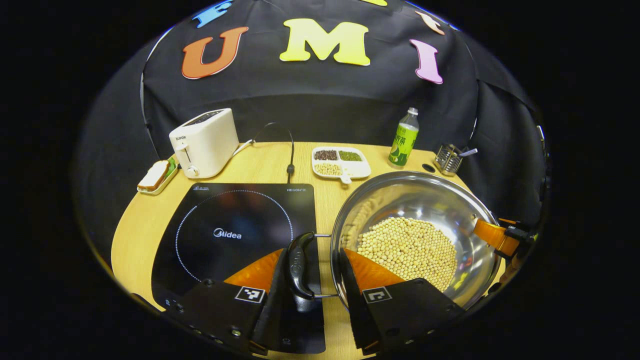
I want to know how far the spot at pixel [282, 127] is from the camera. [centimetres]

60 centimetres

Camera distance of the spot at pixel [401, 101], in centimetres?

51 centimetres

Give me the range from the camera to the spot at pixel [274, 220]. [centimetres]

23 centimetres

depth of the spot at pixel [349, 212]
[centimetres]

17 centimetres

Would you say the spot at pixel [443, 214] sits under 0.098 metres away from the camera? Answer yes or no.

no

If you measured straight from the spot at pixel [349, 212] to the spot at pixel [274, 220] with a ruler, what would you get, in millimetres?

118 millimetres

